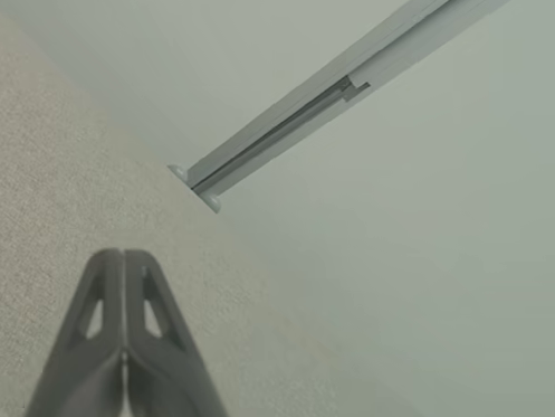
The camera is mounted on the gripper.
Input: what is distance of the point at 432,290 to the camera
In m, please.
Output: 0.956m
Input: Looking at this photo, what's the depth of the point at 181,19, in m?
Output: 0.641m
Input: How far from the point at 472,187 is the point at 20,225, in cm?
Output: 71.0cm
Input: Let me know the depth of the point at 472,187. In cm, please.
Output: 84.5cm
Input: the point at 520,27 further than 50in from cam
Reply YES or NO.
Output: NO
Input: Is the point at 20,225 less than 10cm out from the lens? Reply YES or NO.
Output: NO
